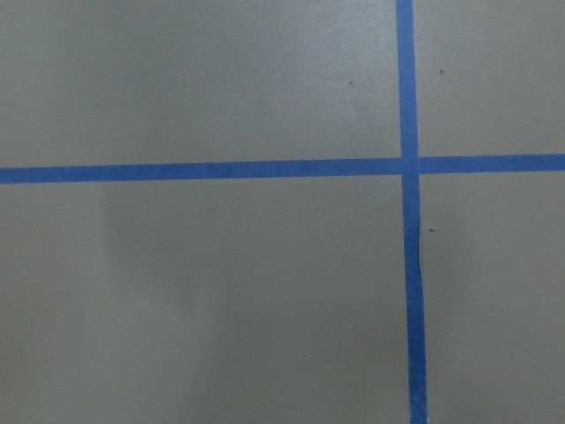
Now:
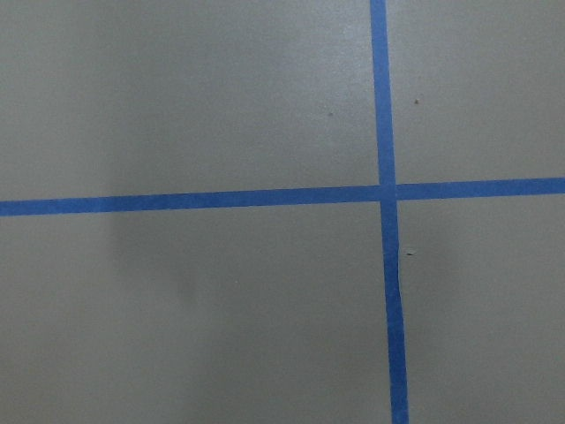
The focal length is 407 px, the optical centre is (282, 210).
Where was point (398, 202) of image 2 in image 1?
[420, 176]
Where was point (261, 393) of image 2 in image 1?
[275, 371]
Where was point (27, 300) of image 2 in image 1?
[31, 272]
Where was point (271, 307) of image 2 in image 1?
[286, 283]
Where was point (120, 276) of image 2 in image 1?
[128, 247]
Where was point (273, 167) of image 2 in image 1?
[290, 137]
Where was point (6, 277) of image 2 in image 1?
[8, 247]
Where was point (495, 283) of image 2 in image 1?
[520, 262]
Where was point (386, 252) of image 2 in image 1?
[407, 227]
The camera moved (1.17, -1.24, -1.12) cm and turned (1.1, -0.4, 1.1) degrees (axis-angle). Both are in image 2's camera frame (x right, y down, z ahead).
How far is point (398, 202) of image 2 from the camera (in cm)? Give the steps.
Same point in image 1: (420, 176)
Lens distortion: small
With the camera's turn undone = (420, 176) rotated by (-1.1, 0.4, -1.1) degrees = (422, 181)
Parallax in x = 422 - 398 = 24 px
Pixels from centre = 422 - 282 = 140 px
Depth = (focal length · move right - pixels from centre · move ahead) / parallax = (407 · 1.17 - 140 · (-1.12)) / 24 = (476.19 - (-156.8)) / 24 = 632.99 / 24 = 26.4 cm
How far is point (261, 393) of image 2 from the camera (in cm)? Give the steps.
Same point in image 1: (275, 371)
Lens distortion: small
With the camera's turn undone = (275, 371) rotated by (-1.1, 0.4, -1.1) degrees = (281, 380)
Parallax in x = 281 - 261 = 20 px
Pixels from centre = 281 - 282 = -1 px
Depth = (focal length · move right - pixels from centre · move ahead) / parallax = (407 · 1.17 - (-1) · (-1.12)) / 20 = (476.19 - 1.12) / 20 = 475.07 / 20 = 23.8 cm
